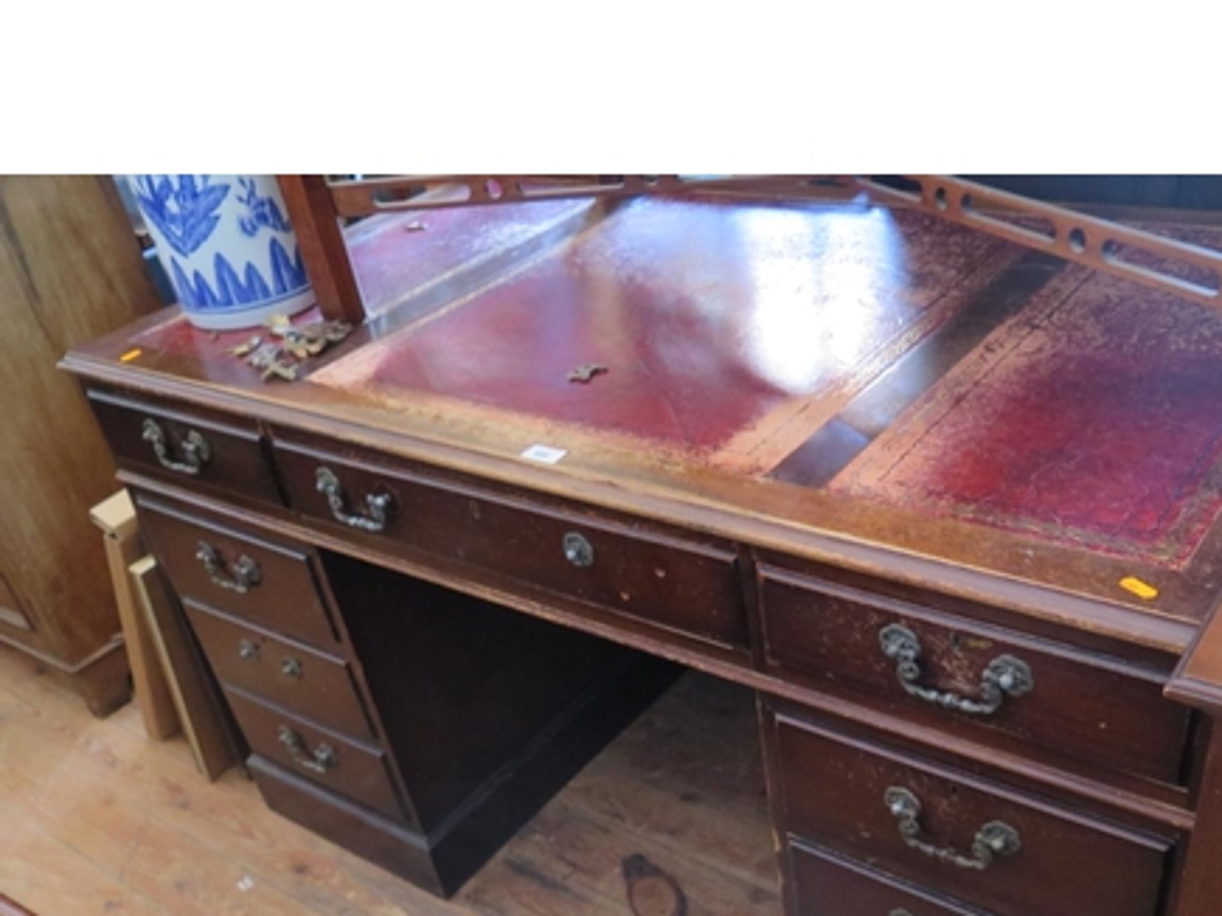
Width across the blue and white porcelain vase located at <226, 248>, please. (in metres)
0.19
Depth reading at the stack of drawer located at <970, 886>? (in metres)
2.10
